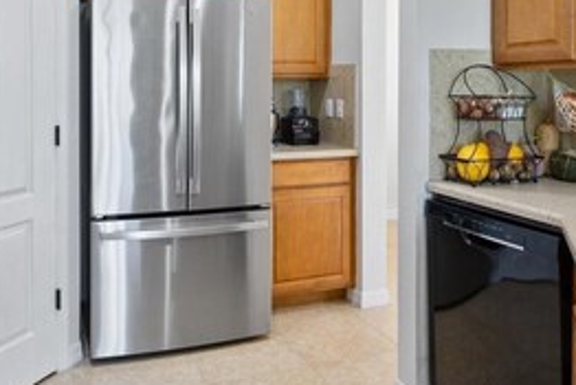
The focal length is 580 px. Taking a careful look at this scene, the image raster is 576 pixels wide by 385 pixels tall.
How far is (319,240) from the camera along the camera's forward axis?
3.53 metres

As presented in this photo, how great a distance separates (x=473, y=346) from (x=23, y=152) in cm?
185

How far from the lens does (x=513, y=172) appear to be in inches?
92.2

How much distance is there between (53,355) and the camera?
2682mm

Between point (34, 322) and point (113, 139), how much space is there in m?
0.84

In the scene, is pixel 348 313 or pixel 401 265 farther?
pixel 348 313

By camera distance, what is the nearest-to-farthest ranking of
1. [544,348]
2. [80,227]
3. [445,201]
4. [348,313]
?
[544,348] < [445,201] < [80,227] < [348,313]

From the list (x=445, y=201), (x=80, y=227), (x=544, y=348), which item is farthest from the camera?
(x=80, y=227)

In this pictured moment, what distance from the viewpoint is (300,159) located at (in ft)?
10.9

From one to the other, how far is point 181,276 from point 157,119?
2.52 ft

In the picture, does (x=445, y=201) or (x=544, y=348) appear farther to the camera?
(x=445, y=201)

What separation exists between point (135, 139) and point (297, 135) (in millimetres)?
1331

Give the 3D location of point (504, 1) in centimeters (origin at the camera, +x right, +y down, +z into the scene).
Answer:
(86, -77, 232)

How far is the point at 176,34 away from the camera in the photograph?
2672 mm

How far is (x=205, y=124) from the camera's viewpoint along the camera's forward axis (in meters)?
2.82

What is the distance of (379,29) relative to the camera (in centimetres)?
341

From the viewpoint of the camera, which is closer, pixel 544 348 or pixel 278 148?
pixel 544 348

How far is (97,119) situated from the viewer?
8.53 ft

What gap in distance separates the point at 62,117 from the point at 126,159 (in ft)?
1.15

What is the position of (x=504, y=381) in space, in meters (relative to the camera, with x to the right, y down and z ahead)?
(0.68, 0.58, 2.08)

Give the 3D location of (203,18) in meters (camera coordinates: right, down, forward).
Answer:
(-0.42, -0.85, 2.73)

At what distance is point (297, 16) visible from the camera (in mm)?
3616

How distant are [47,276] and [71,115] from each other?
0.71m
